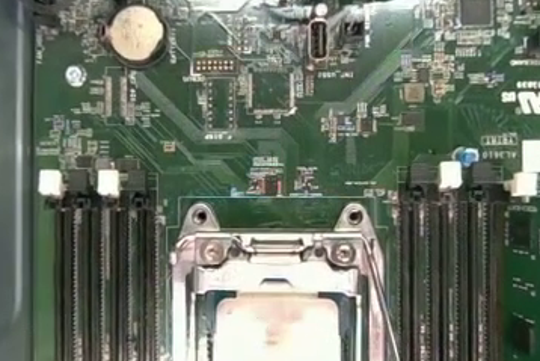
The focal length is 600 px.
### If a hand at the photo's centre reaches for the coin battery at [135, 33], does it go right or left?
left

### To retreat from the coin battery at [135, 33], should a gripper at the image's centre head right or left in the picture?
right

